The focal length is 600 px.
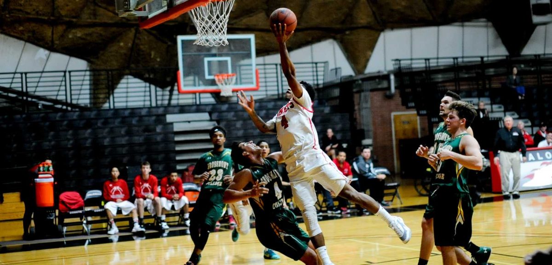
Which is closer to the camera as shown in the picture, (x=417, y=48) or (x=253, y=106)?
(x=253, y=106)

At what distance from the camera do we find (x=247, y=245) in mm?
9375

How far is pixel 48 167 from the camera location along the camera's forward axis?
1174 cm

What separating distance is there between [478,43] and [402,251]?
19.4 metres

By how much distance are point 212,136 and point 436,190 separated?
351 cm

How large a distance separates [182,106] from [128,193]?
6.29 metres

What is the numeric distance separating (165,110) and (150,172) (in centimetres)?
290

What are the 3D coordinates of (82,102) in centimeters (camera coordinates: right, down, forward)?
(-685, -107, 2138)

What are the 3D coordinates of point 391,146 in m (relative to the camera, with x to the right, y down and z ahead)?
(4.45, 0.52, 23.31)

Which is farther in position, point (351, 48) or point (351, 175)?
point (351, 48)

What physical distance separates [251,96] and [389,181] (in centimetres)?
1481

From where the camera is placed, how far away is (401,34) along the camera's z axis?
2498 centimetres

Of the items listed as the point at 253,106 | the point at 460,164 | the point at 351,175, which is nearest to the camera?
the point at 460,164

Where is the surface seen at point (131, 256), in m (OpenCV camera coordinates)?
(-2.10, 1.80, 8.75)

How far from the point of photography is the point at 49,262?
8.75m

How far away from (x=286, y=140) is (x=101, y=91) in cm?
1679

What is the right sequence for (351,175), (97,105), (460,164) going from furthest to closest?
(97,105), (351,175), (460,164)

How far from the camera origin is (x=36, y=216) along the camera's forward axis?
38.2ft

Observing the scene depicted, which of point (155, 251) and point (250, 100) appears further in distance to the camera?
point (155, 251)

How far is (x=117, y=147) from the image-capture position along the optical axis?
16.5 metres

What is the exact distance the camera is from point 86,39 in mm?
21531

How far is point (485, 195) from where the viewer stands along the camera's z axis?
1485cm

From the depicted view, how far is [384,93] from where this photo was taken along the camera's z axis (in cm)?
2245
